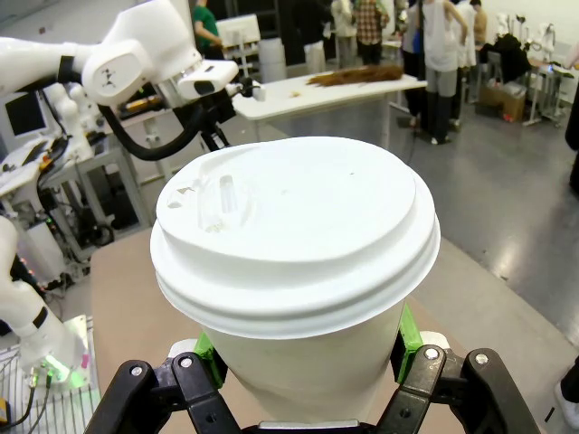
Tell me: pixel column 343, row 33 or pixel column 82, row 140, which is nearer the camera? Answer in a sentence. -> Out of pixel column 343, row 33 and pixel column 82, row 140, closest to the camera is pixel column 82, row 140.
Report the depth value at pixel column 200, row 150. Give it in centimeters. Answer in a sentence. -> Looking through the camera, pixel column 200, row 150 is about 330 centimetres away.
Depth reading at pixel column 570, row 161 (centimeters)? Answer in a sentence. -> Along the camera's viewing axis, pixel column 570, row 161 is 257 centimetres out.
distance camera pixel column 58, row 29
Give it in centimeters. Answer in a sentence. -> Looking through the camera, pixel column 58, row 29 is about 401 centimetres away.
